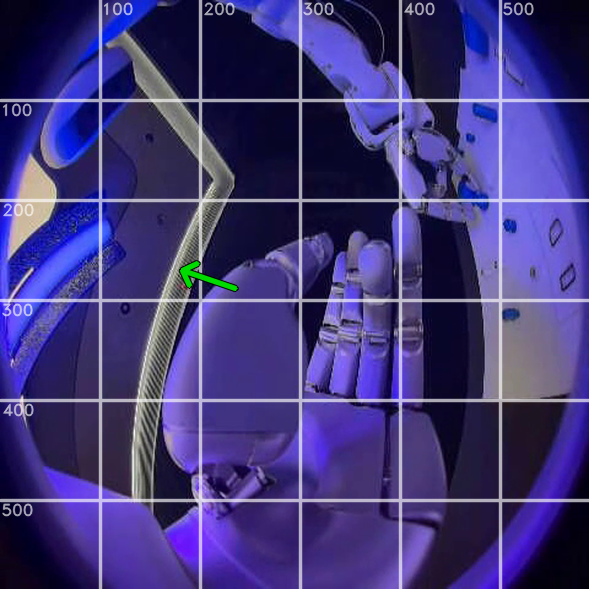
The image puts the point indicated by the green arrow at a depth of 1.30 m.
